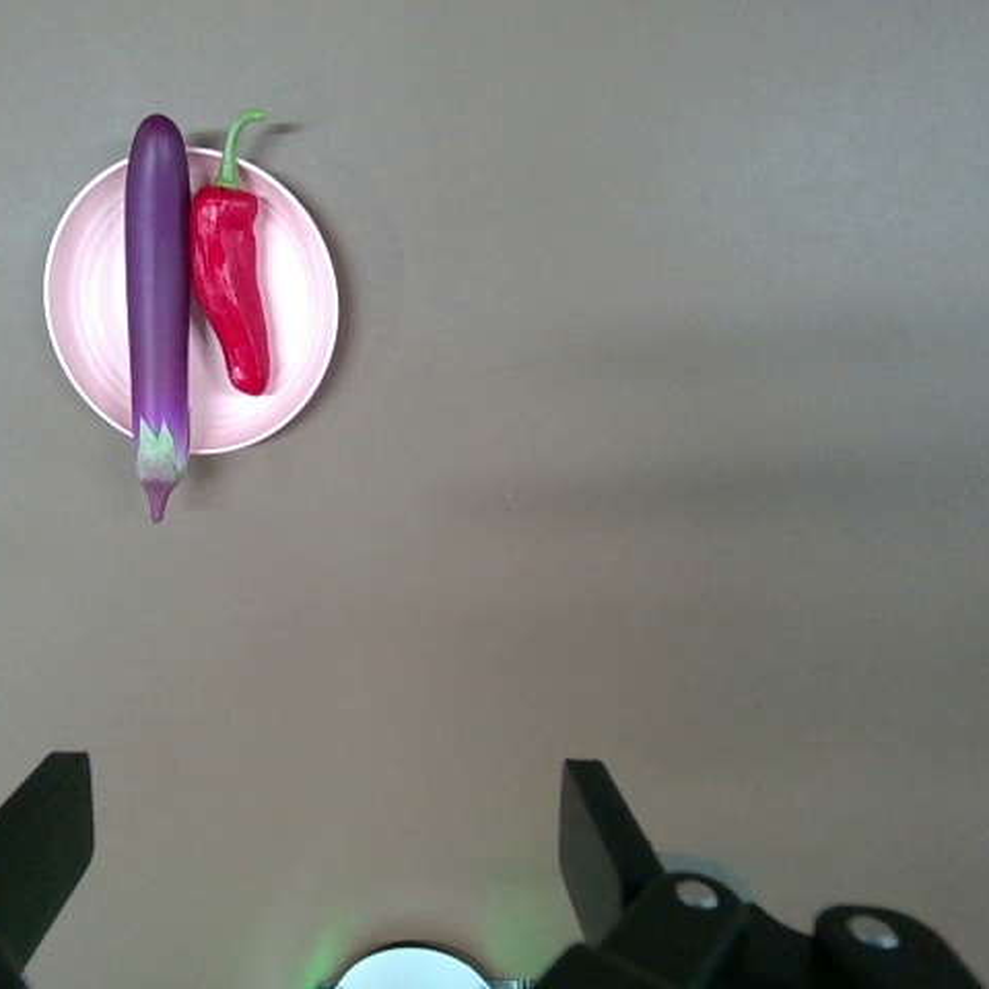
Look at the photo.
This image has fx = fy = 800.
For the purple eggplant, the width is 3.7 centimetres.
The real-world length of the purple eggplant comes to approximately 25.1 centimetres.
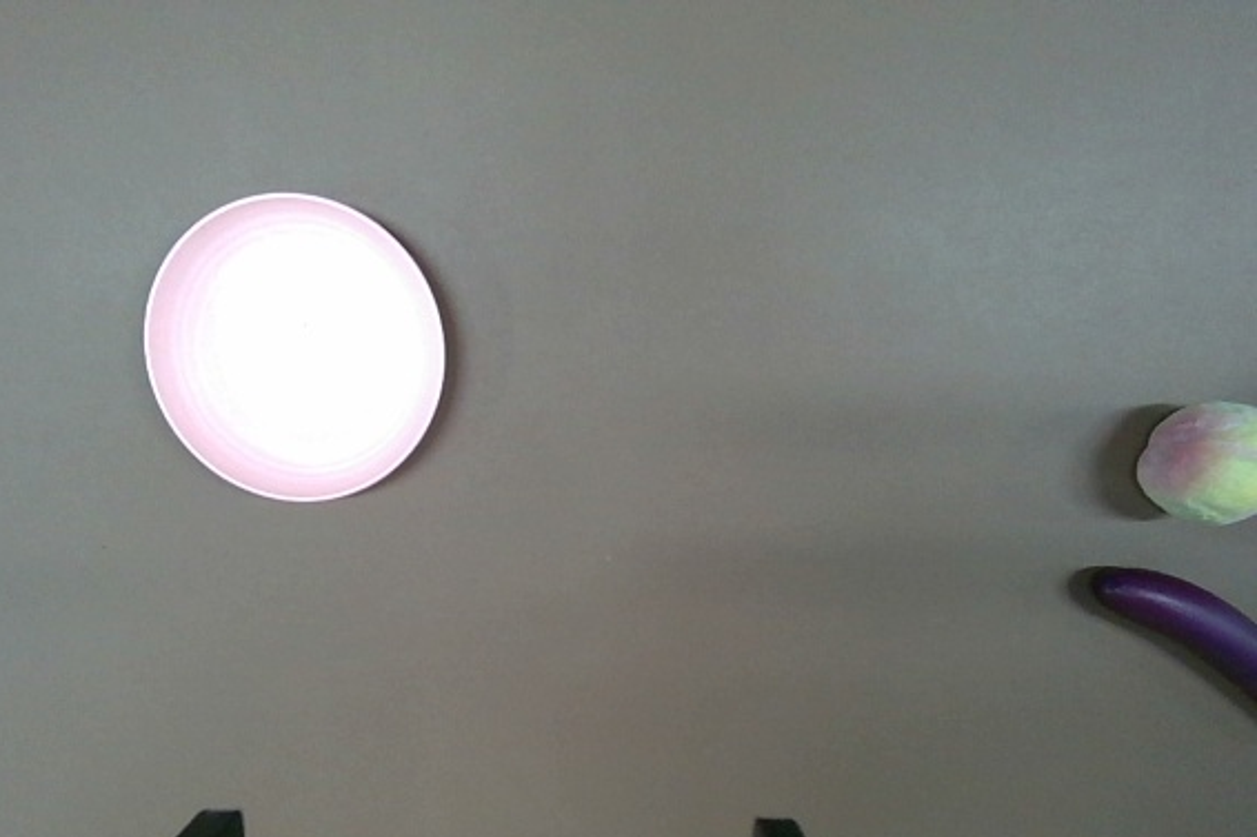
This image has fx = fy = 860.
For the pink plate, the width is 19.7 centimetres.
